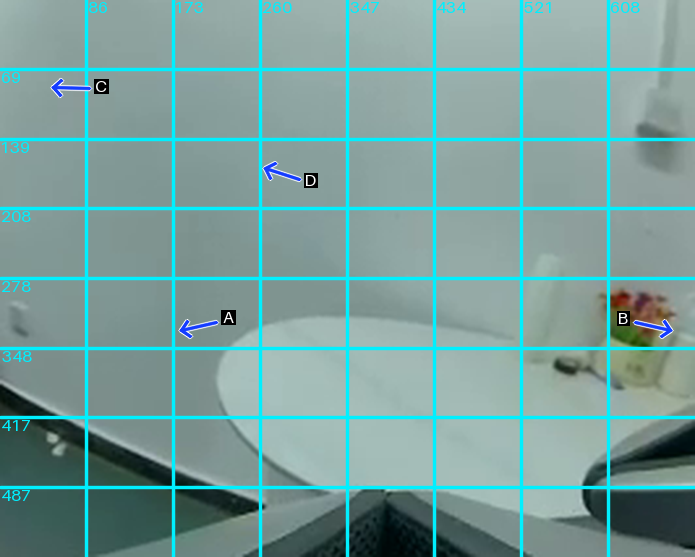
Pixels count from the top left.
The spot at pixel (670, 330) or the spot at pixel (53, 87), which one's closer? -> the spot at pixel (670, 330)
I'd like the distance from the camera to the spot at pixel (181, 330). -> 104.3 centimeters
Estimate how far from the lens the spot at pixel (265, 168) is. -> 92.2 centimeters
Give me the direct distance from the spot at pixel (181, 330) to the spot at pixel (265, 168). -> 49.3 centimeters
